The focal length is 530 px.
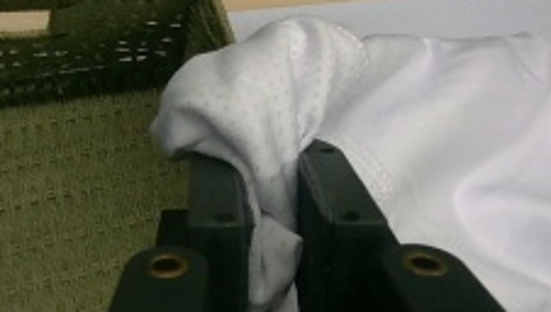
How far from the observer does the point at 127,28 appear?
0.339 m

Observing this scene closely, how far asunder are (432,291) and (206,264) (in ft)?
0.095

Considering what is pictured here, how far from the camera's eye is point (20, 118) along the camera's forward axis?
34.3 cm

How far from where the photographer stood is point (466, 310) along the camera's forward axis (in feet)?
0.209

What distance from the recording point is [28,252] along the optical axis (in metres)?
0.315

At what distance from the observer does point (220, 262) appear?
0.079 m

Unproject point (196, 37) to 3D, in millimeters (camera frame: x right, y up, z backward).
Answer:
(-51, 75, -331)

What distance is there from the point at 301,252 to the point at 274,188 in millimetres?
12

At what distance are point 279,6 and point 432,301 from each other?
448 millimetres

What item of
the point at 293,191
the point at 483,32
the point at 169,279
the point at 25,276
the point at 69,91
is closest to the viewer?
the point at 169,279

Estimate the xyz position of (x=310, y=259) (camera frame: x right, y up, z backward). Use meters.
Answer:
(0.005, -0.017, -0.088)

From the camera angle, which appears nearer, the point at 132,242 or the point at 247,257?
the point at 247,257

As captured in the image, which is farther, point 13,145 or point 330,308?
point 13,145

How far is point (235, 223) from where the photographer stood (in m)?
0.079

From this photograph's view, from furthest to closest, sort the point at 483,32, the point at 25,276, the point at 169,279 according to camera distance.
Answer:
the point at 483,32 > the point at 25,276 > the point at 169,279

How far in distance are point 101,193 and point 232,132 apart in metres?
0.272

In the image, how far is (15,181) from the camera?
0.327 meters

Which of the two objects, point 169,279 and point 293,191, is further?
point 293,191

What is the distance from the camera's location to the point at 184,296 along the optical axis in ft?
0.213

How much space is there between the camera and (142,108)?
1.233ft

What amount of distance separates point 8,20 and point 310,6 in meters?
0.252

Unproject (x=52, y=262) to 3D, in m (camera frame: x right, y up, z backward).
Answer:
(-0.139, -0.066, -0.317)

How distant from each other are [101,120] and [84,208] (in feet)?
0.212
